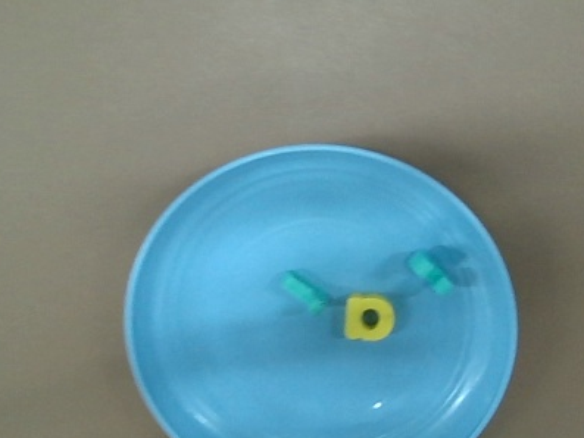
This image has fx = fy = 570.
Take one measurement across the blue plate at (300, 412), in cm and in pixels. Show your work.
True size ≈ 19.4 cm
Edges: (125, 324), (515, 324)
Apparent size = 515 − 125 = 390 px
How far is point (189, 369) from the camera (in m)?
0.312
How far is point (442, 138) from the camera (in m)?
0.281
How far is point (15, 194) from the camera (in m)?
0.298
